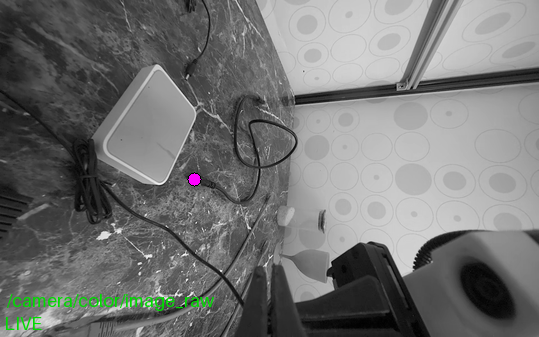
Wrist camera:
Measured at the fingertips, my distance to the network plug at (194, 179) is 8.0 inches.
